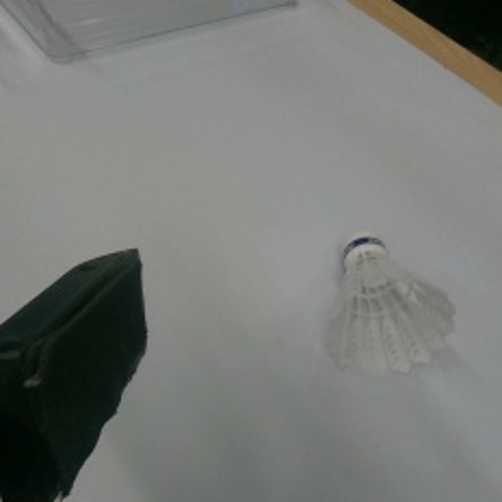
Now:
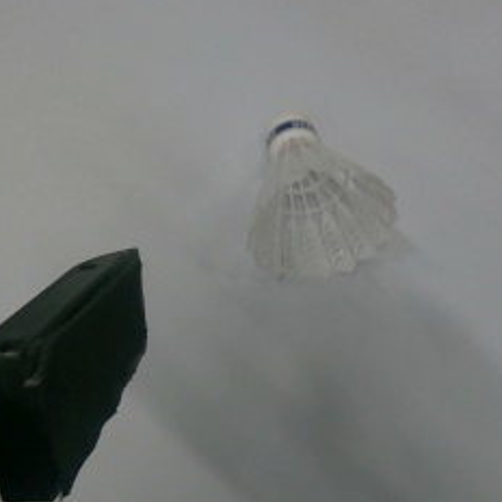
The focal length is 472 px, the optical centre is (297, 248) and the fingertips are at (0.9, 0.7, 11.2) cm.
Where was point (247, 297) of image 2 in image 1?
[315, 382]
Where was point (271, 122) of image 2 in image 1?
[348, 237]
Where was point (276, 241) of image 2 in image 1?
[344, 335]
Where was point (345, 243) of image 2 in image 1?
[402, 346]
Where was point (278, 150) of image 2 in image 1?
[352, 260]
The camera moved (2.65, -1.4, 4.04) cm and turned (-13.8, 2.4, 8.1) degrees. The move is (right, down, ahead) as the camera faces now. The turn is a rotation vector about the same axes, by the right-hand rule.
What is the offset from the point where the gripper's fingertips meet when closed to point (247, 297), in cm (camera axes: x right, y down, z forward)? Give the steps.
Same point in image 1: (315, 382)
Lens distortion: small
Without the rotation = (315, 382) rotated by (13.8, -2.4, -8.1) degrees = (305, 263)
Shift in x = 305 − 247 = 58 px
Pixels from centre = 305 − 297 = 8 px
Depth = (focal length × move right − pixels from centre × move ahead) / shift = (472 × 2.65 − 8 × 4.04) / 58 = (1250.8 − 32.32) / 58 = 1218.48 / 58 = 21.0 cm
Right of the camera = (x − centre x) × depth / focal length = (247 − 297) × 21.0 / 472 = -2.2 cm
Down from the camera = (y − centre y) × depth / focal length = (297 − 248) × 21.0 / 472 = 2.2 cm
Offset = (right, down, depth) − fingertips = (-2.2, 2.2, 21.0) − (0.9, 0.7, 11.2) = (-3.1, 1.5, 9.8) cm
Would the fingertips close on that exact spot? no
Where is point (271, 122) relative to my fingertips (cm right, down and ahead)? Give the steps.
Same point in image 1: (348, 237)
Lens distortion: small
Without the rotation = (348, 237) rotated by (13.8, -2.4, -8.1) degrees = (319, 115)
Shift in x = 319 − 271 = 48 px
Pixels from centre = 319 − 297 = 22 px
Depth = (focal length × move right − pixels from centre × move ahead) / shift = (472 × 2.65 − 22 × 4.04) / 48 = (1250.8 − 88.88) / 48 = 1161.92 / 48 = 24.2 cm
Right of the camera = (x − centre x) × depth / focal length = (271 − 297) × 24.2 / 472 = -1.3 cm
Down from the camera = (y − centre y) × depth / focal length = (122 − 248) × 24.2 / 472 = -6.5 cm
Offset = (right, down, depth) − fingertips = (-1.3, -6.5, 24.2) − (0.9, 0.7, 11.2) = (-2.2, -7.2, 13.0) cm
Would the fingertips close on that exact spot? no
